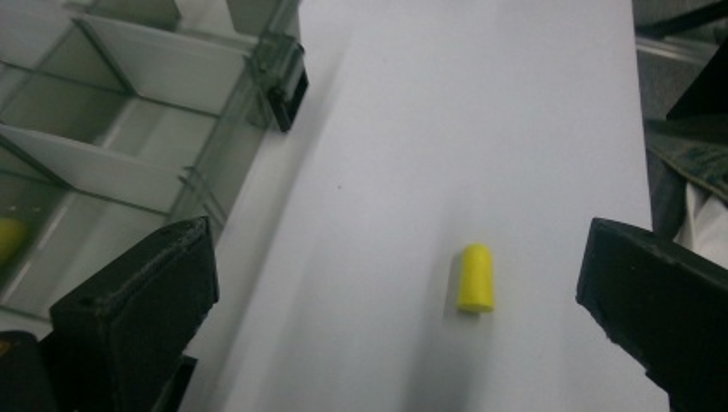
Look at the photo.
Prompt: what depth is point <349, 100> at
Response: 17.7 cm

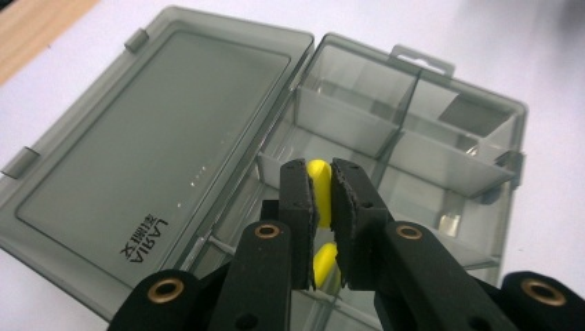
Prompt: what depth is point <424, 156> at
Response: 17.9 cm

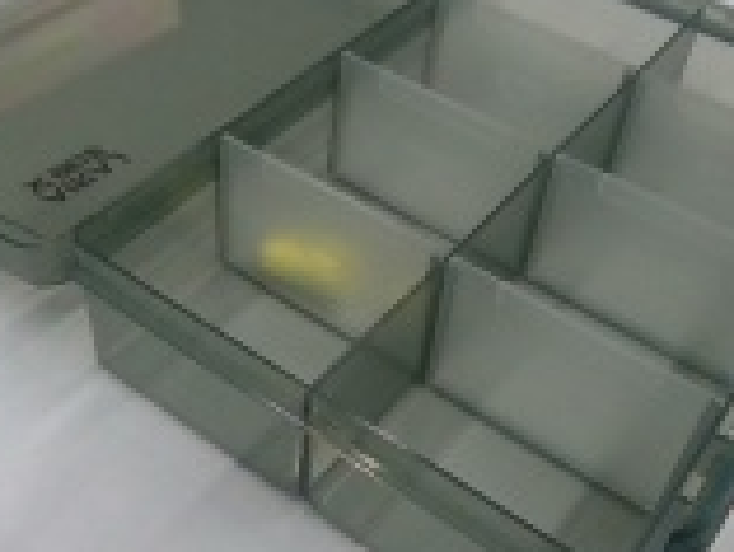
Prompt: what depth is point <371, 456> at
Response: 18.6 cm

